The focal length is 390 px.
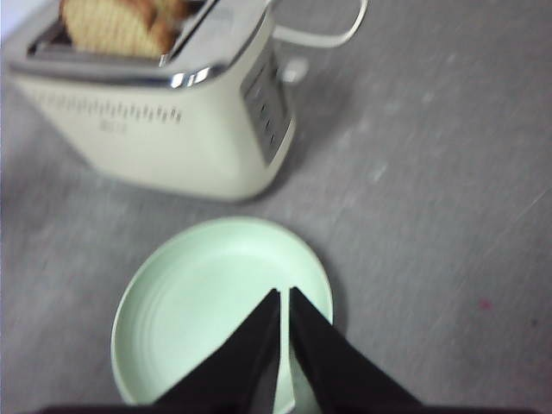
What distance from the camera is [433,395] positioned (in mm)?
305

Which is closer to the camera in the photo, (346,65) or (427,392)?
(427,392)

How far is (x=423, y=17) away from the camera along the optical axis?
22.82 inches

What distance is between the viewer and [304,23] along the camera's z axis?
24.58 inches

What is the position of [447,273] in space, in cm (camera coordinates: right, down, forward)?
(15.0, 6.2, 35.7)

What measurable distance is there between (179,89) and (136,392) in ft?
0.82

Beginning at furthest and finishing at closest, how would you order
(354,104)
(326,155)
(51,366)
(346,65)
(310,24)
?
(310,24) → (346,65) → (354,104) → (326,155) → (51,366)

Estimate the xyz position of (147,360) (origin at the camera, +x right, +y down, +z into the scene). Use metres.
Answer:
(-0.122, 0.139, 0.351)

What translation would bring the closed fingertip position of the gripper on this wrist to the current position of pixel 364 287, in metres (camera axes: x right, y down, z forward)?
(0.075, 0.047, 0.240)

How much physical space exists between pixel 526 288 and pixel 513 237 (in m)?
0.05

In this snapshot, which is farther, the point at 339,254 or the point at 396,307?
the point at 339,254

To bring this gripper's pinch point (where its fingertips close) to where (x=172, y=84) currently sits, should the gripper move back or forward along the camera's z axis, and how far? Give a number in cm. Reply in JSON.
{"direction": "forward", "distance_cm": 17.6}

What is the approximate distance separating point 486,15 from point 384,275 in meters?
0.43

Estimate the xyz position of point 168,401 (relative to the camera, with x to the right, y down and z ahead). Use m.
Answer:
(-0.020, 0.034, 0.067)

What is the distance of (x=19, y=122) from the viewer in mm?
606

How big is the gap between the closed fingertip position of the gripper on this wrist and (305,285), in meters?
0.25

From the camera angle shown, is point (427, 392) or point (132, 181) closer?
point (427, 392)

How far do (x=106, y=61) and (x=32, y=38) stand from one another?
109 millimetres

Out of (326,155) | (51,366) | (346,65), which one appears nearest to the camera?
(51,366)

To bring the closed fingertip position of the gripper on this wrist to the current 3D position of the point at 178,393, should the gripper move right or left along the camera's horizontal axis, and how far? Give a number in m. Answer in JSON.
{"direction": "left", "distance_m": 0.019}

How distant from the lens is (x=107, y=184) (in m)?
0.50

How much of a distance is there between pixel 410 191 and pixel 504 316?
147 mm

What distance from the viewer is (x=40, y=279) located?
1.404 ft

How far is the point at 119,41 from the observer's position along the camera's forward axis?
0.33 m

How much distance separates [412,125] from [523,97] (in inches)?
5.23

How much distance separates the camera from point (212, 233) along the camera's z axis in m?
0.40

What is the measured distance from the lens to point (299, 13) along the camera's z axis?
644 mm
